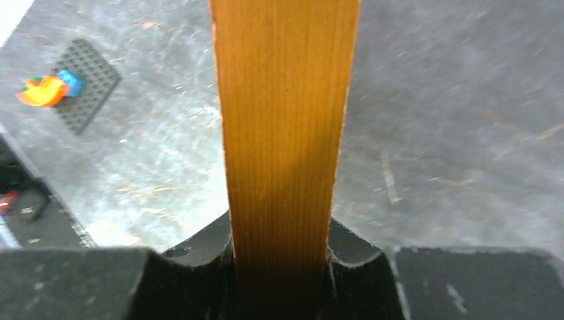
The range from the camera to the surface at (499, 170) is 0.356 m.
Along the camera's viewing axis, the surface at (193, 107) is 0.474 m out.
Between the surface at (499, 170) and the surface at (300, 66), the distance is 0.397 m.
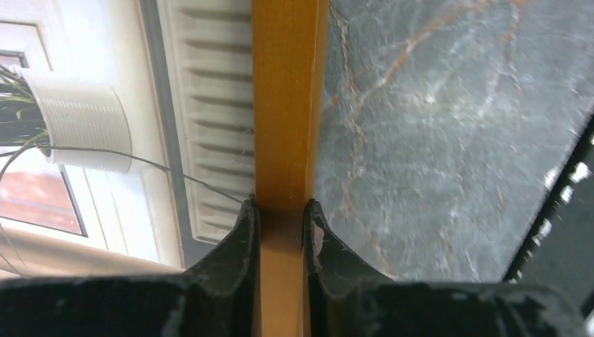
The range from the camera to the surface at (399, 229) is 0.194 m.
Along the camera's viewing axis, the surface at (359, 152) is 0.174 m out.
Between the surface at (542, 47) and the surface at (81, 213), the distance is 0.244 m.
